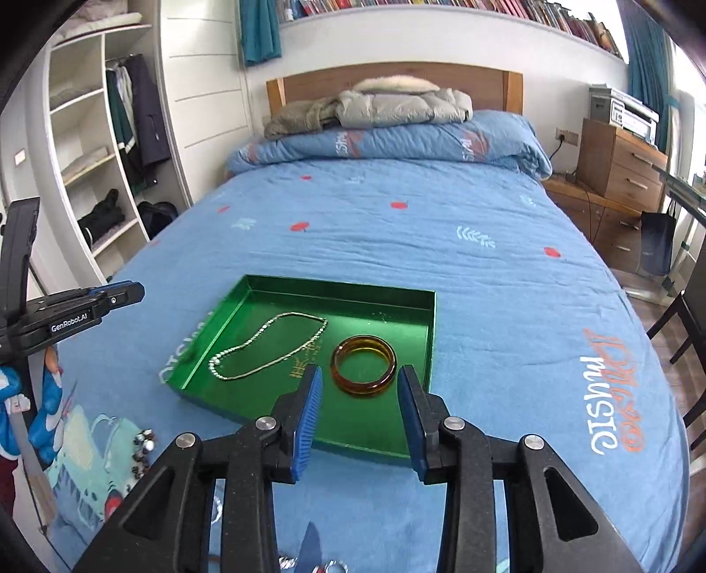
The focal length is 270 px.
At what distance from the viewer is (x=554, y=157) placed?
1214mm

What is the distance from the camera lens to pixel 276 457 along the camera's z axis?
0.07 m

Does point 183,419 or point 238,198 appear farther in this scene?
point 238,198

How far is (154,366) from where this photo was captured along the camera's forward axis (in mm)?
323

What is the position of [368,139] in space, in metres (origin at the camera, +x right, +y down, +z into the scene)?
(0.037, -0.700, 1.028)

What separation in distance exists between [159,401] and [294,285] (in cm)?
27.0

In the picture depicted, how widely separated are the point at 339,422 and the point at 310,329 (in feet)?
0.46

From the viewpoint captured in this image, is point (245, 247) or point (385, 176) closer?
point (245, 247)

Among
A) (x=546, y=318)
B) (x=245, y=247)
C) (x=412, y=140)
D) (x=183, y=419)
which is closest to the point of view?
(x=183, y=419)

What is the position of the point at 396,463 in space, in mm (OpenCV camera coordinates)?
(33, 146, 213)

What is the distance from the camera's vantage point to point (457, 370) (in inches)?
11.68

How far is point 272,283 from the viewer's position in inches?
16.24

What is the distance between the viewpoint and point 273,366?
31.9cm

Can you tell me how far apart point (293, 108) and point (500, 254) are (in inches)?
47.68

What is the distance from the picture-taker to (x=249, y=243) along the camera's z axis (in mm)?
570

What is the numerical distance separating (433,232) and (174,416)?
0.57 m

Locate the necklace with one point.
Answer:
(274, 344)

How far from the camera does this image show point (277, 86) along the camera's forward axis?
1.29 meters
